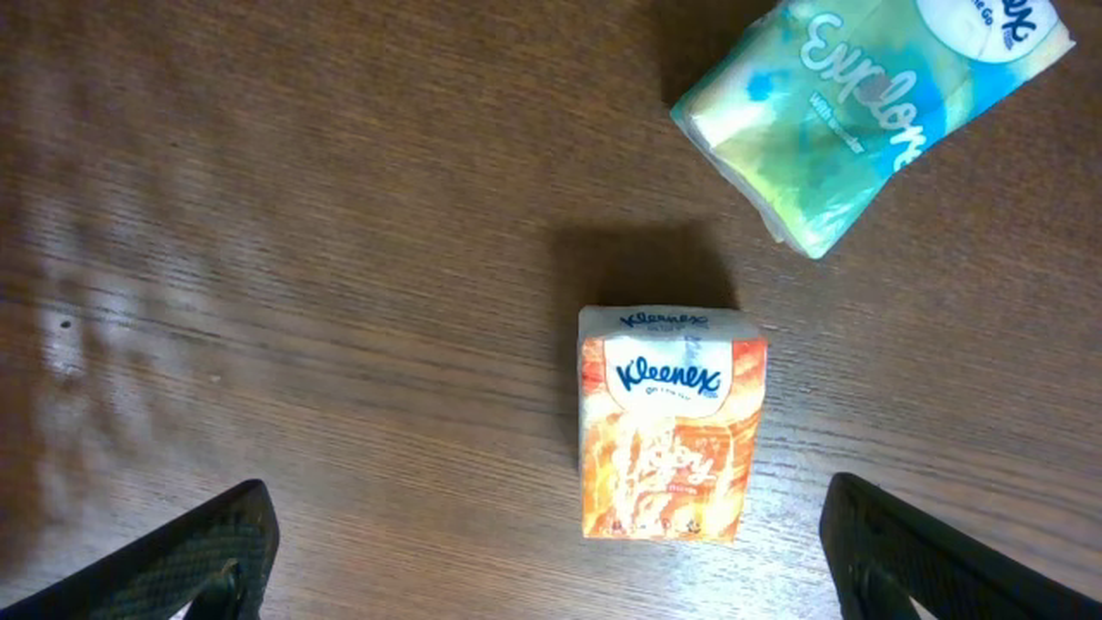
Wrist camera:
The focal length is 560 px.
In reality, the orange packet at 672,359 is 50 mm wide.
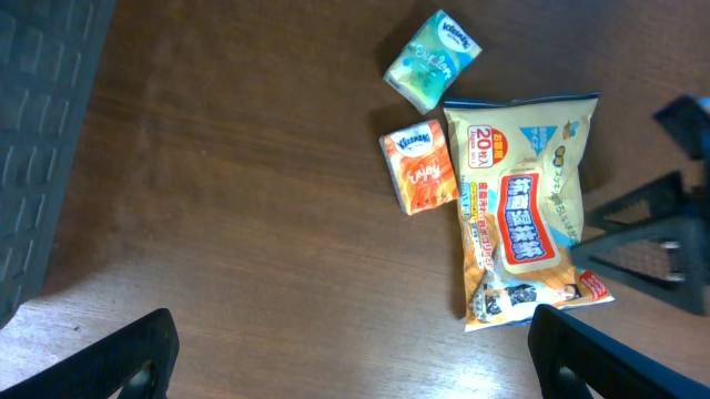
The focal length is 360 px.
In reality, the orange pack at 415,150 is 52 mm wide.
